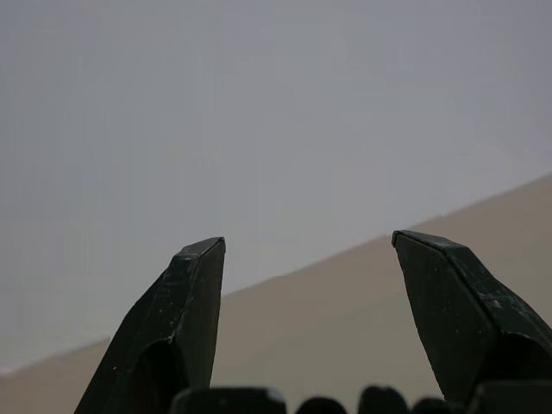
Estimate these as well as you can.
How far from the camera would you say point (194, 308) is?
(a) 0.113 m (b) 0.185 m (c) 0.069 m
(c)
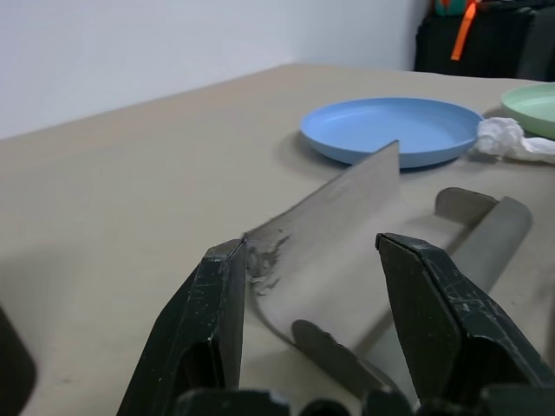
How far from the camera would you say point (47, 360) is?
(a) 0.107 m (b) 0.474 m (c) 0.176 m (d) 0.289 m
(c)
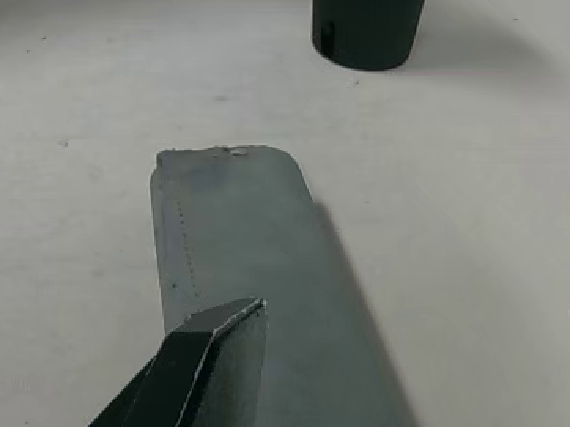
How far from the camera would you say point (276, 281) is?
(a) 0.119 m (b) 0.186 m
(b)
